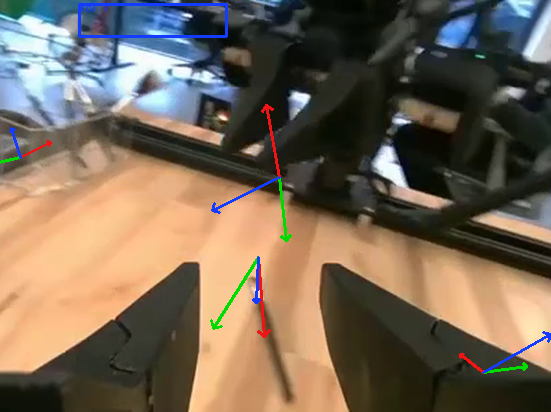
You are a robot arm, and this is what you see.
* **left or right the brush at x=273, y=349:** right
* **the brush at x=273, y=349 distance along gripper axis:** 201 mm
